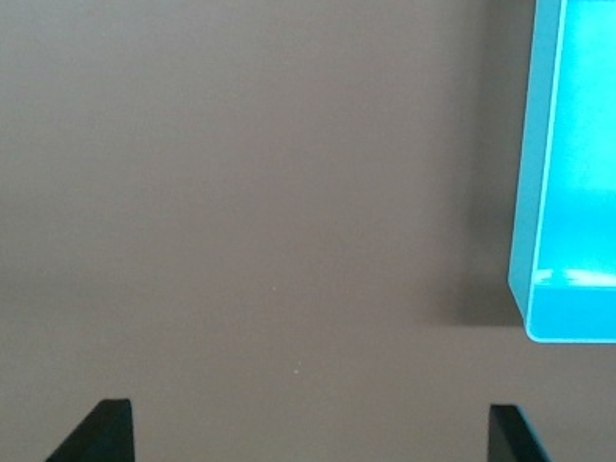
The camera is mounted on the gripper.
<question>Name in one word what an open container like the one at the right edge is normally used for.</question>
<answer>Storage</answer>
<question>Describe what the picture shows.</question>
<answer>A bright blue open container is partly visible at the right edge of a plain grey-brown surface, with two dark gripper fingertips at the bottom of the view.</answer>
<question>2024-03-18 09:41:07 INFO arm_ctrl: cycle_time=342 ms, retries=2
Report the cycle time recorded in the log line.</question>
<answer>The recorded cycle time is 342 ms.</answer>
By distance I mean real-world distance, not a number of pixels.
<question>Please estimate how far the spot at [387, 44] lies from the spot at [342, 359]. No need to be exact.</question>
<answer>About 13 in.</answer>
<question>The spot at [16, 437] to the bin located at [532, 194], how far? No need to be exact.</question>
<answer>About 24 in.</answer>
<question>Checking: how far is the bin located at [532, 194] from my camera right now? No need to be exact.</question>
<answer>About 21 in.</answer>
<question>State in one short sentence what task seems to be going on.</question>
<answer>No clear task is visible, as the gripper is just held open over a mostly empty surface.</answer>
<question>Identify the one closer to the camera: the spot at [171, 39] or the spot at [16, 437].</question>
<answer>The spot at [171, 39].</answer>
